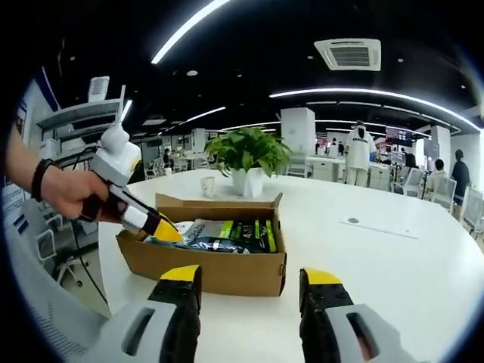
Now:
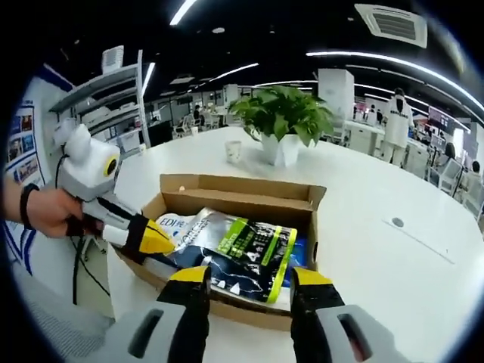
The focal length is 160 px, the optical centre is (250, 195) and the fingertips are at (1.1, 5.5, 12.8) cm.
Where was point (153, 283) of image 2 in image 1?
[151, 274]
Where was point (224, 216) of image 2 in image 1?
[214, 222]
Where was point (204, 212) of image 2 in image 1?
[198, 220]
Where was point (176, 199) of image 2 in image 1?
[170, 211]
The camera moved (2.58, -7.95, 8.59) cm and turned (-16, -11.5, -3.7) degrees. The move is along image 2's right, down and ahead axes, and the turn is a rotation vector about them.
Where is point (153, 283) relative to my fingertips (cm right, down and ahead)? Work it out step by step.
Same point in image 1: (151, 274)
Lens distortion: too large to triangulate
Depth ≈ 19.0 cm
Right of the camera ≈ -15.3 cm
Down from the camera ≈ 14.0 cm
From the fingertips = (right, down, depth) − fingertips = (-15.3, 14.0, 19.0) − (1.1, 5.5, 12.8) = (-16.4, 8.5, 6.2) cm
Between the fingers? no
